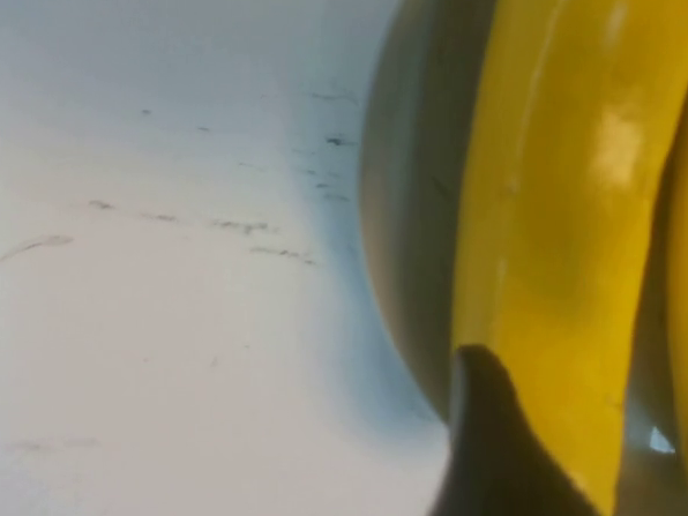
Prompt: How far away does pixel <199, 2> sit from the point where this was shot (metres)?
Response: approximately 0.181 metres

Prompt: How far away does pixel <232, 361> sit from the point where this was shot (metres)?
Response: approximately 0.212 metres

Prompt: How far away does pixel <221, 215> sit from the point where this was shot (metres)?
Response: approximately 0.198 metres

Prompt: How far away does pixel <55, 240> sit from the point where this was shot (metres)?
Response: approximately 0.206 metres

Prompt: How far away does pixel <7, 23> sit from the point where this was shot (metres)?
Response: approximately 0.187 metres

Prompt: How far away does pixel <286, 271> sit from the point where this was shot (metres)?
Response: approximately 0.201 metres

